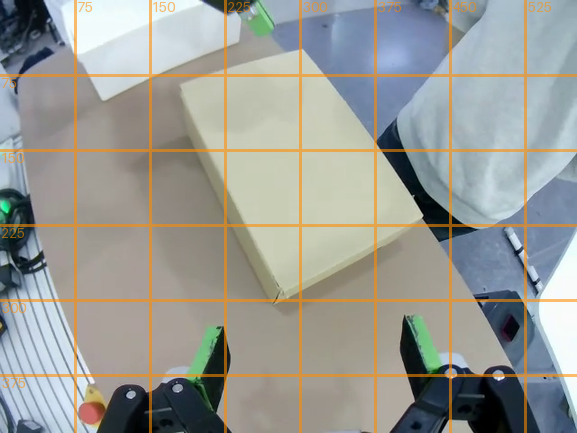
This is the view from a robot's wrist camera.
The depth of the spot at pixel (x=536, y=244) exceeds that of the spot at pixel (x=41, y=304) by 1078mm.
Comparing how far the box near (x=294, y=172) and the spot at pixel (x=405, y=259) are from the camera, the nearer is the box near (x=294, y=172).
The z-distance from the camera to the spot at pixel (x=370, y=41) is 2197mm.
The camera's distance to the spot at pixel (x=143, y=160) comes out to 524mm.
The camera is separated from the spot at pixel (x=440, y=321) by 483mm.
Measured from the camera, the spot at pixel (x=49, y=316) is 515mm away.
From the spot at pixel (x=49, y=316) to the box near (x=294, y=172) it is 558mm.
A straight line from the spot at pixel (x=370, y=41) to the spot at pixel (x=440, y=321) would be 2361mm long.
